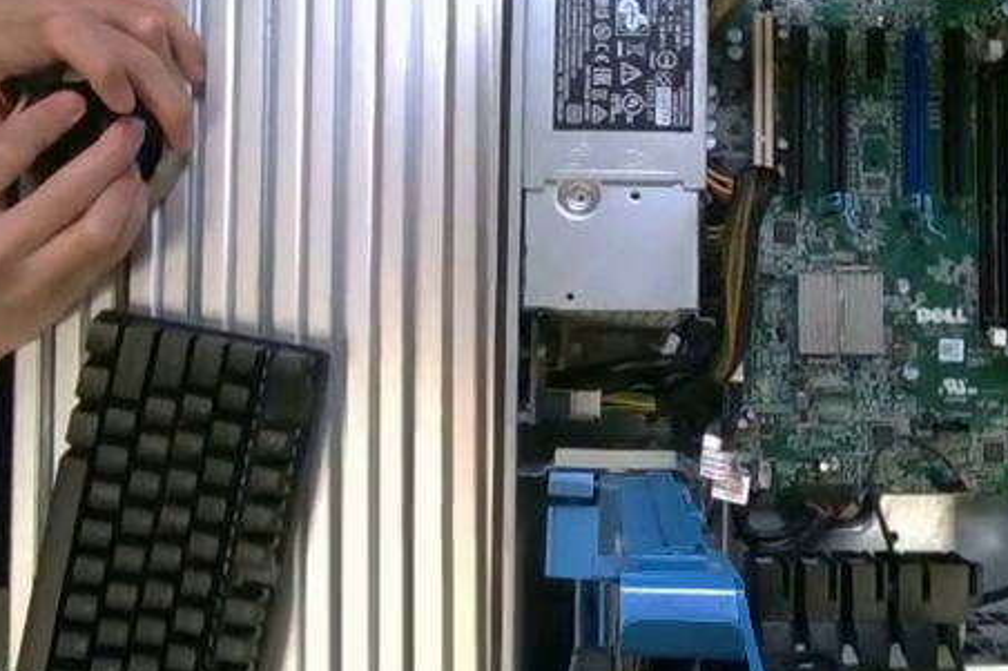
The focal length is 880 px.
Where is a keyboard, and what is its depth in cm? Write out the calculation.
Location: (161, 574)
Opposite edges: (37, 580), (264, 629)
Size in pixels = sqrt((264 - 37)**2 + (629 - 580)**2) = 232 px
Physical size ~ 11.7 cm
Distance = focal length * physical size / size in pixels = 880 * 11.7 / 232 = 44.4 cm
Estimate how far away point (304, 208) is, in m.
0.482
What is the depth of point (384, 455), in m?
0.478
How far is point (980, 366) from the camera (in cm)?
45.3
